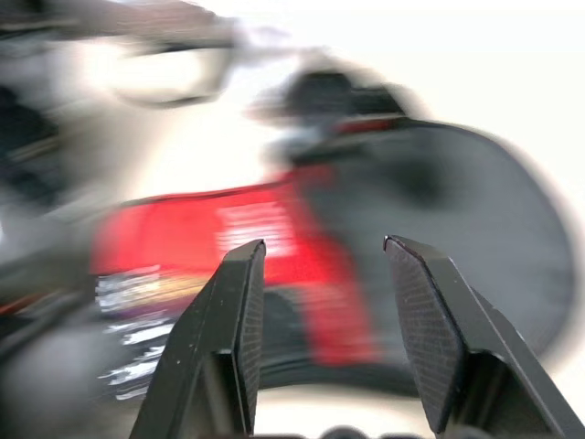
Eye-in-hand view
How far is the point at (244,420) from me, looking through this camera? Report lengths in centimeters. Answer: Roughly 6.9 centimetres
From this vantage point, how far off is the point at (226,375)? Report lengths in centimeters. Answer: Roughly 6.3 centimetres
Less than 2.9 centimetres between the lens and the point at (452,339)? Answer: No
How far off is the point at (258,270) from whoever took this picture? Report lengths in centimeters. Answer: Roughly 8.9 centimetres
Distance of the point at (499,400) from the lens? Report lengths in centimeters. Answer: Roughly 6.0 centimetres
Report the depth value at the point at (456,361). Report lengths in centimeters. Answer: Roughly 6.2 centimetres
Range to the point at (514,337)? Report lengths in centimeters. Answer: Roughly 6.4 centimetres
